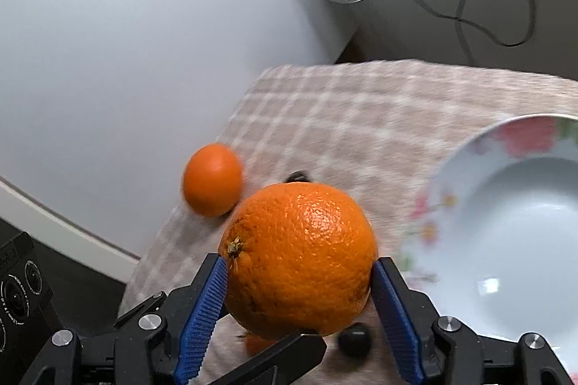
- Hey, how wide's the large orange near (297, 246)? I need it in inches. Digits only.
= 2.2
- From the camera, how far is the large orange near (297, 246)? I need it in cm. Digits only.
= 10.5
